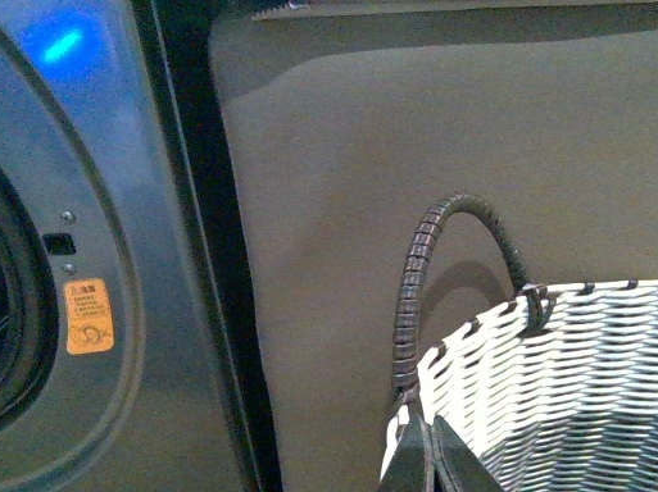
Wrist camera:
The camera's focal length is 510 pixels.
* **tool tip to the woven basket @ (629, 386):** 0.332 m
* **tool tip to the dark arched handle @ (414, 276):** 0.134 m
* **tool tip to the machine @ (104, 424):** 0.372 m
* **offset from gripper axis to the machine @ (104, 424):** 0.218 m left, then 0.204 m down
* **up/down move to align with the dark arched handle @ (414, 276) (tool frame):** 0.030 m down
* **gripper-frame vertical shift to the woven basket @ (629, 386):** 0.165 m down
